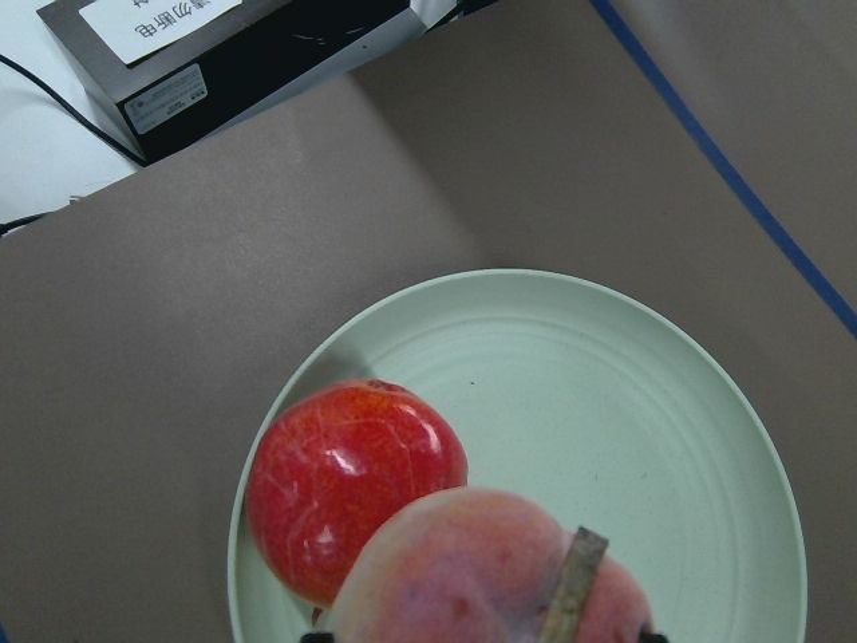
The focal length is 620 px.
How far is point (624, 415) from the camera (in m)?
0.281
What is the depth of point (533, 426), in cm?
27.8
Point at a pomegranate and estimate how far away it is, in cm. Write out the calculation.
Pixel: (350, 482)
Edges: (260, 552), (423, 402)
Size in pixels = sqrt((423 - 260)**2 + (552 - 402)**2) = 222 px
Real size ~ 7.4 cm
Depth = focal length * real size / size in pixels = 620 * 7.4 / 222 = 20.7 cm
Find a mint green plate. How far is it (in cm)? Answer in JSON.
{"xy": [630, 417], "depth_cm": 28.1}
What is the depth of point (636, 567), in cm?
26.6
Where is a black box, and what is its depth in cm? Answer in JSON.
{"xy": [243, 67], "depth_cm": 38.8}
